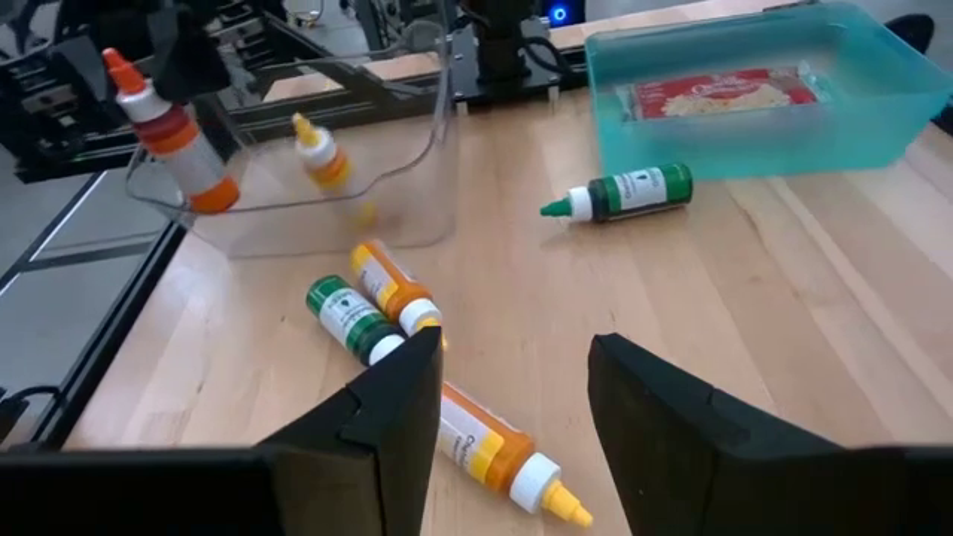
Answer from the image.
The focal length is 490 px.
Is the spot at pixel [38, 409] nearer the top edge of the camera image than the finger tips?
no
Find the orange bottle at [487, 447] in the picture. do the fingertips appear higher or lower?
higher
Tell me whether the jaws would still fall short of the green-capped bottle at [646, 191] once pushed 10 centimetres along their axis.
yes
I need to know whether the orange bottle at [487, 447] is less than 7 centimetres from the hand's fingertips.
no
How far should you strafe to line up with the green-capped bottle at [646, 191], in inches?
4.8 to the right
